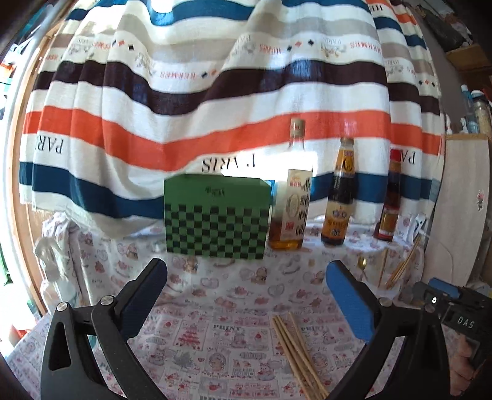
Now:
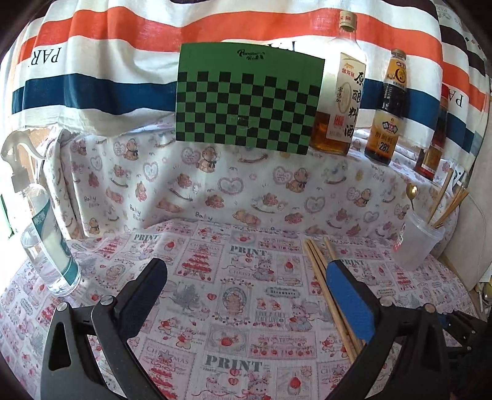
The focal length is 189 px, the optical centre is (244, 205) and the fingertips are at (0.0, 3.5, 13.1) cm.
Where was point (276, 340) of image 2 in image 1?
[248, 386]
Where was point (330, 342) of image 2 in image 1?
[290, 386]
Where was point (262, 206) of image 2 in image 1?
[235, 295]
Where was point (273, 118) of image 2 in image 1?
[235, 237]
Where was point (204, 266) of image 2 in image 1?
[194, 340]
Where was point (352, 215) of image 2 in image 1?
[311, 291]
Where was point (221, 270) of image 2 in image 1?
[207, 341]
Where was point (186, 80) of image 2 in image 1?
[170, 210]
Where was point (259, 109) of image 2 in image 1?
[224, 232]
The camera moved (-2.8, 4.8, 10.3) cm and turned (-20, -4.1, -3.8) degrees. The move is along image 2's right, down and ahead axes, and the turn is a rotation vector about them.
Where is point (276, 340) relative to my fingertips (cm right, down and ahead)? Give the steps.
In image 1: (248, 386)
Lens distortion: too large to triangulate
Estimated depth ≈ 16.0 cm
Right of the camera ≈ 3.4 cm
Down from the camera ≈ 14.2 cm
From the fingertips = (right, down, depth) − fingertips = (3.4, 14.2, 16.0) − (0.0, 3.5, 13.1) = (3.4, 10.7, 2.9) cm
Between the fingers? no
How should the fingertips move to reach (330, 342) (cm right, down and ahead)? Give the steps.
In image 1: (290, 386)
Lens distortion: too large to triangulate
Estimated depth ≈ 15.5 cm
Right of the camera ≈ 9.6 cm
Down from the camera ≈ 15.3 cm
From the fingertips = (right, down, depth) − fingertips = (9.6, 15.3, 15.5) − (0.0, 3.5, 13.1) = (9.6, 11.8, 2.4) cm
Between the fingers? no
